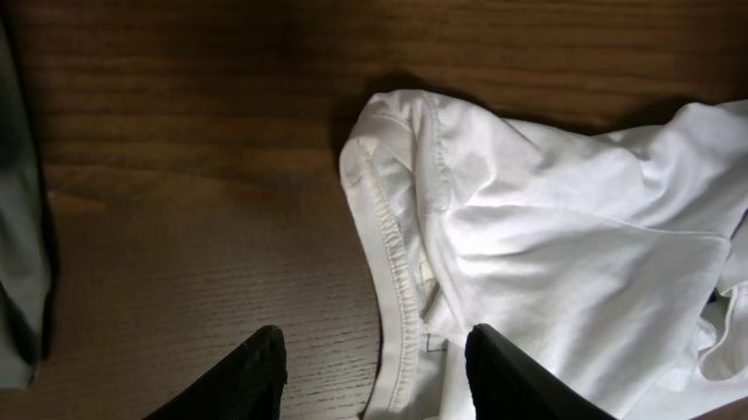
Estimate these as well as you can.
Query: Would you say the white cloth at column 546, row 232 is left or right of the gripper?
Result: right
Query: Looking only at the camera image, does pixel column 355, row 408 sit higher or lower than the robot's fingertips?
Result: lower
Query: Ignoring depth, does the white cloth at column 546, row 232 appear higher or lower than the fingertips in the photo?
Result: higher
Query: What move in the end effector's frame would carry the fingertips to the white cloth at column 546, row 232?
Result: right 0.099 m, down 0.036 m and forward 0.121 m
